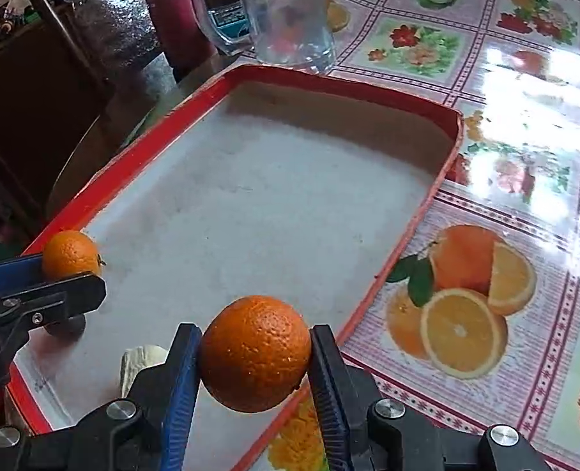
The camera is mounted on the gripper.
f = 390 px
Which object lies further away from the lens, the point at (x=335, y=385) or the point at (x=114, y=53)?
Comparing how far the point at (x=335, y=385) and the point at (x=114, y=53) are from the camera, the farther is the point at (x=114, y=53).
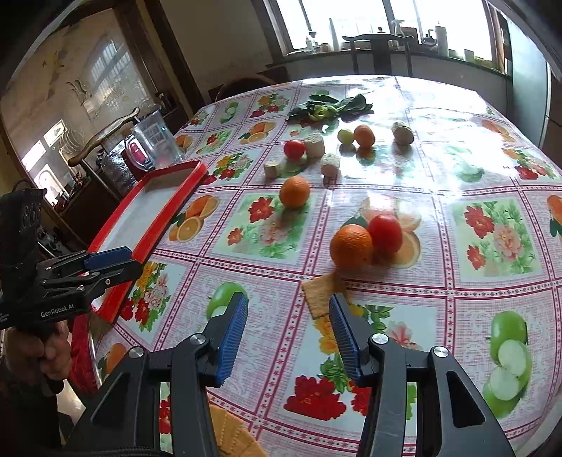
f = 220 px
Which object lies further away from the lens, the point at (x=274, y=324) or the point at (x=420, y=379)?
Comparing how far the point at (x=274, y=324) and the point at (x=420, y=379) are from the camera, the farther is the point at (x=274, y=324).
